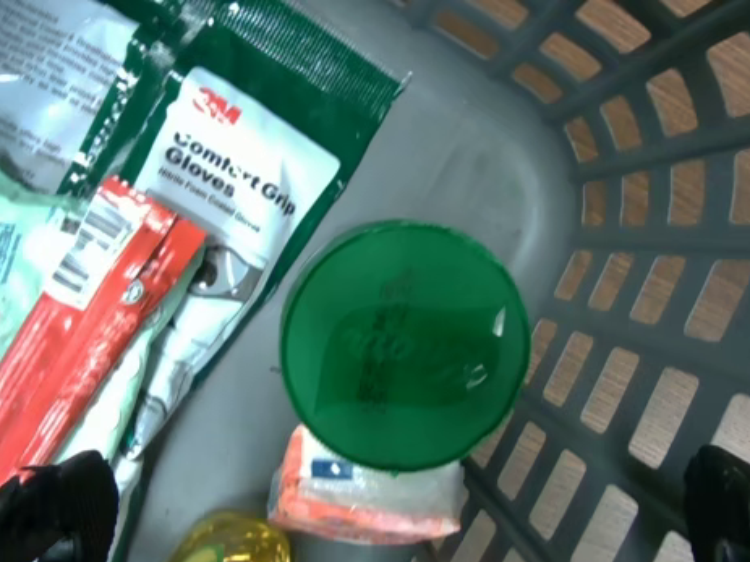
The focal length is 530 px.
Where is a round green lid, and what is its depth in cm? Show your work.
Location: (405, 337)
Opposite edges: (404, 222), (404, 470)
Span in the image = 470 − 222 = 248 px
Actual span ≈ 6.2 cm
Depth = focal length × actual span / span in the image = 530 × 6.2 / 248 = 13.2 cm
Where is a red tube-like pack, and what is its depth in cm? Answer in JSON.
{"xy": [136, 245], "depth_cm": 16.2}
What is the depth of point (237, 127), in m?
0.18
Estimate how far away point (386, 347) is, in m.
0.13
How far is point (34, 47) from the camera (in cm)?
16.7
